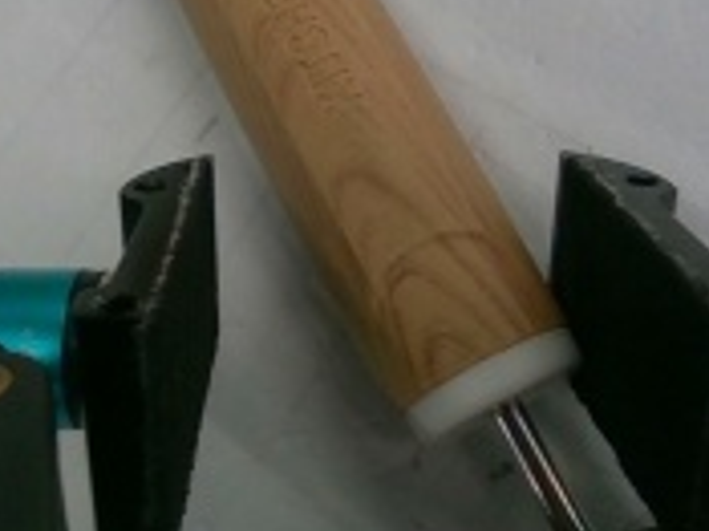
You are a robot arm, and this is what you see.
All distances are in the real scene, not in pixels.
Q: How far would I have to move to get from pixel (678, 180) to pixel (621, 431) in a straight line?
A: 4.0 cm
Q: Checking: how far is pixel (42, 314) from my camera right now?
A: 7.5 cm
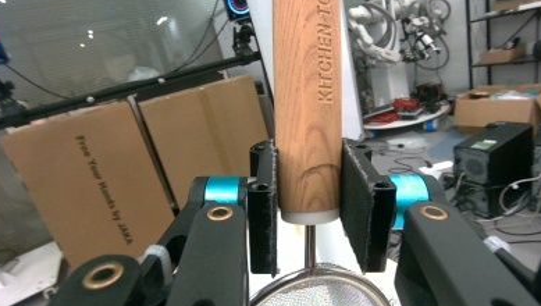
Q: How far would I have to move to get from pixel (68, 209) to pixel (57, 54) in a straight line?
A: 114.3 cm
Q: Checking: how far is pixel (68, 209) from my camera right now?
A: 171.6 cm
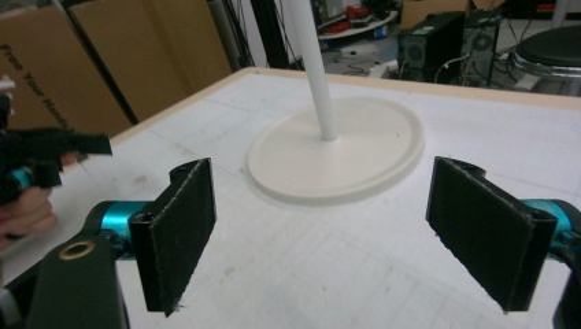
Q: How far would I have to move to get from pixel (343, 36) to pixel (436, 306) in a straight line?
A: 291.4 cm
Q: Checking: how far is pixel (436, 306) from my camera right now?
A: 18.8 cm
